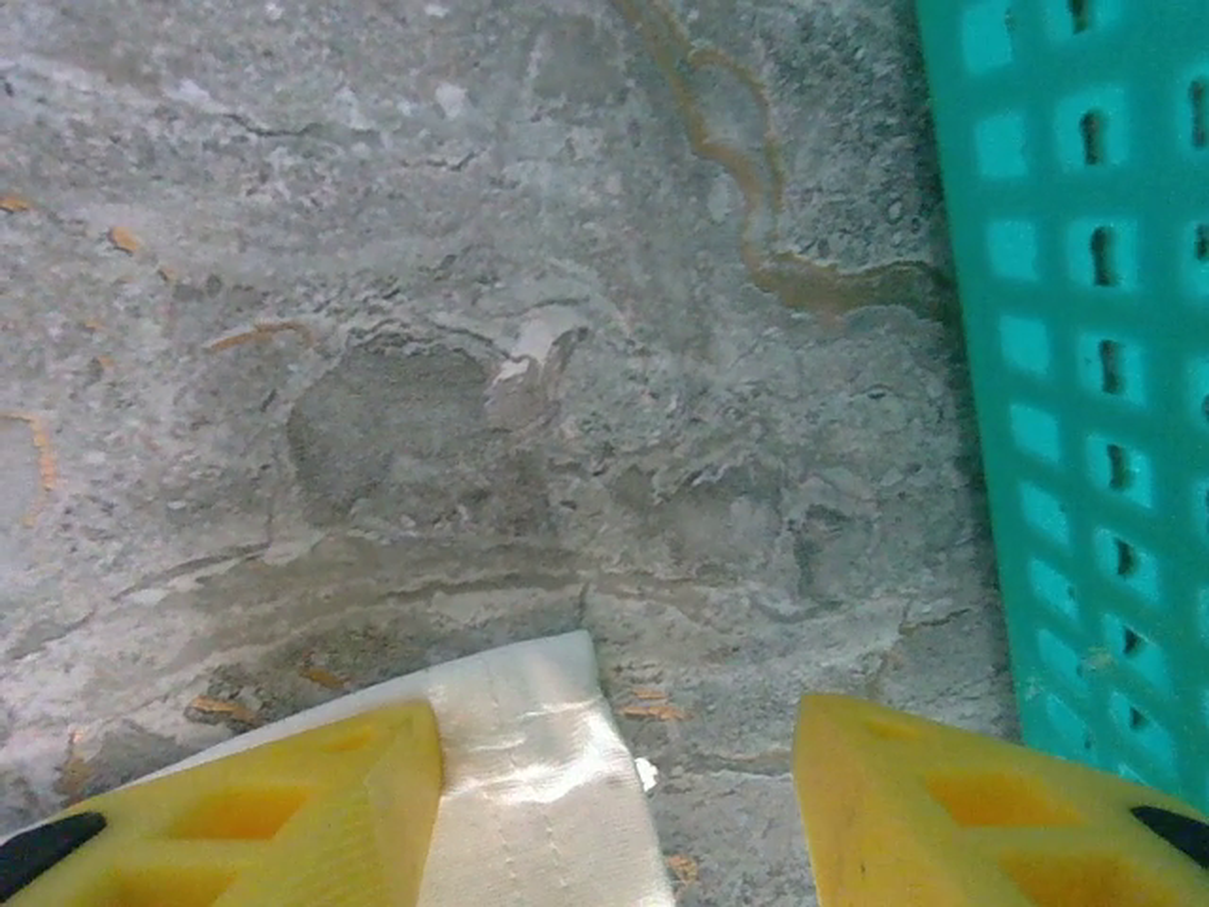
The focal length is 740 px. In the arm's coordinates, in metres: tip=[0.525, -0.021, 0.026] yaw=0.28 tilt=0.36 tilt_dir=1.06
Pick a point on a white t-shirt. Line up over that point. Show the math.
White t-shirt: at (531, 758)
Spot straight below the gripper: (603, 710)
Error right in the image ≈ -0.010 m
Error up in the image ≈ -0.005 m
Image right, in the arm's axes = (cos(yaw), sin(yaw)) = (cos(0.28), sin(0.28)) = (0.961, 0.276)
Image up, in the arm's axes = (-sin(yaw), cos(yaw)) = (-0.276, 0.961)
Move = error right · image right + error up · image up = -0.010 · (0.961, 0.276) + (-0.005) · (-0.276, 0.961) = (-0.008, -0.008) m
New position = tip + move = (0.525, -0.021) + (-0.008, -0.008) = (0.517, -0.029) m
Length of the move = √((-0.008)² + (-0.008)²) = 0.011 m
Lined up before the move (within 0.02 m)? 0.011 < 0.02, so yes
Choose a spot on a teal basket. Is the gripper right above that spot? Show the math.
Teal basket: at (1096, 378)
Spot straight below the gripper: (603, 710)
Error right in the image ≈ 0.043 m
Error up in the image ≈ 0.045 m
Image right, in the arm's axes = (cos(yaw), sin(yaw)) = (cos(0.28), sin(0.28)) = (0.961, 0.276)
Image up, in the arm's axes = (-sin(yaw), cos(yaw)) = (-0.276, 0.961)
Move = error right · image right + error up · image up = 0.043 · (0.961, 0.276) + 0.045 · (-0.276, 0.961) = (0.029, 0.055) m
New position = tip + move = (0.525, -0.021) + (0.029, 0.055) = (0.554, 0.034) m
Length of the move = √(0.029² + 0.055²) = 0.062 m
Lined up (within 0.02 m)? 0.062 ≥ 0.02, so no
